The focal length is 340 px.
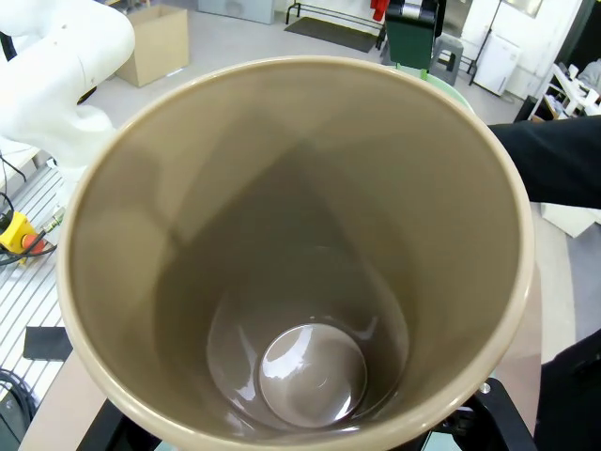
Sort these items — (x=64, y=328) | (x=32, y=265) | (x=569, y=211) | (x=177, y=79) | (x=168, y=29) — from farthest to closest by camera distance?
(x=177, y=79) → (x=168, y=29) → (x=569, y=211) → (x=32, y=265) → (x=64, y=328)

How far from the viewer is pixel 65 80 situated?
12.53 inches

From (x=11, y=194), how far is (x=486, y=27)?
11.996ft

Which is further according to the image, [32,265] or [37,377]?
[32,265]

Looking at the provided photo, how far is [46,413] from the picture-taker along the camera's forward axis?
0.275 meters

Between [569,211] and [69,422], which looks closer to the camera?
[69,422]

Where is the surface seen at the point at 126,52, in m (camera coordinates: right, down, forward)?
(-0.269, -0.273, 0.412)

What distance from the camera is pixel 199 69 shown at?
240.7 cm

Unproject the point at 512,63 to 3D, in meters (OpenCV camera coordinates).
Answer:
(1.946, -1.605, 2.507)

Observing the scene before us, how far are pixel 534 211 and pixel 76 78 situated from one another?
2.436 metres

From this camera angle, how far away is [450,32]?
280.7 cm

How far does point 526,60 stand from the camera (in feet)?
8.383

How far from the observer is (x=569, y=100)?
1.882 m

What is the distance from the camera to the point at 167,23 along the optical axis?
1.983 meters

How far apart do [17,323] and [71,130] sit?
380 millimetres

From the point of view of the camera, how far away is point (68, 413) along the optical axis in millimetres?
284

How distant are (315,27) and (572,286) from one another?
11.040 feet

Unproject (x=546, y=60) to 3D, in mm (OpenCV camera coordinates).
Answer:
(2364, -1704, 2436)

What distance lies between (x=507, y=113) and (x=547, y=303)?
1997 mm

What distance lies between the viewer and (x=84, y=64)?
33.5cm

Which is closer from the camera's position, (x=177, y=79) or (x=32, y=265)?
(x=32, y=265)

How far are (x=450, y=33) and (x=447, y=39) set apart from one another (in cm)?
27.8

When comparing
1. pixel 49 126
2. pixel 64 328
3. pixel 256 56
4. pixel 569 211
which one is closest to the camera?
pixel 49 126
